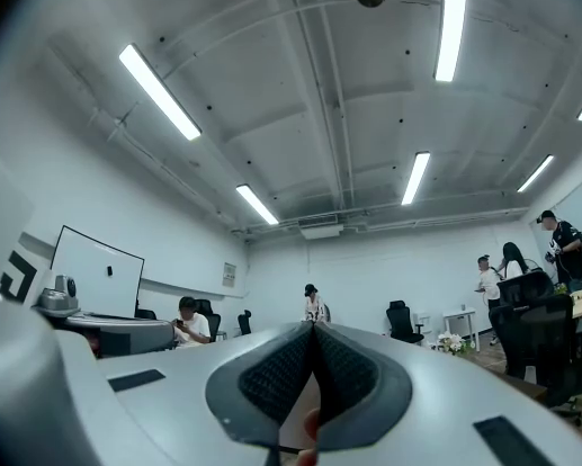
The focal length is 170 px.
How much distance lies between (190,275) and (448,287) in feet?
17.933

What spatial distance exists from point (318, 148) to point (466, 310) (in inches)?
157.12

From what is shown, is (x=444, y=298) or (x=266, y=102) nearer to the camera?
(x=266, y=102)

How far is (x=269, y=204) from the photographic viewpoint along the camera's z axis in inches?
155.90

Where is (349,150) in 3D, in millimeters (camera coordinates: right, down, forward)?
(912, -1352, 2496)

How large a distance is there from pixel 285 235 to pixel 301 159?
2.432m

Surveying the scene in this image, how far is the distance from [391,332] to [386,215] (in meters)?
2.715

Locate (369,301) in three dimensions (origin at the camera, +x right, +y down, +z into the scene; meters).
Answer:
(1.718, 1.519, 3.334)

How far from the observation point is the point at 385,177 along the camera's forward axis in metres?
3.241

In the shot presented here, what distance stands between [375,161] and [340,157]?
0.731m

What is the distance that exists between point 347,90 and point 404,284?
3829 millimetres

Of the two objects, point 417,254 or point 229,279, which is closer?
point 417,254

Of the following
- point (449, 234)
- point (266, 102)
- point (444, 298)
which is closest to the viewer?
point (266, 102)

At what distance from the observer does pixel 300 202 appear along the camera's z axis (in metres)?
3.961

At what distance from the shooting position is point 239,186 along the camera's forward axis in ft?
8.316

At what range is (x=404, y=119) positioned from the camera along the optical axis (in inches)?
81.96

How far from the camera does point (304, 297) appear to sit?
154.19 inches

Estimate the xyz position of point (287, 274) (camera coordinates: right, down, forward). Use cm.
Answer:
(-9.9, 106.1, 433.7)

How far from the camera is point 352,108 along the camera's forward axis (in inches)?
81.59

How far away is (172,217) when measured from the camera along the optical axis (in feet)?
9.430

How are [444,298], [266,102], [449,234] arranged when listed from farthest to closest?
[449,234], [444,298], [266,102]

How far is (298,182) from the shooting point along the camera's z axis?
11.152 ft

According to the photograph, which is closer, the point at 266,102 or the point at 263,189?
the point at 266,102
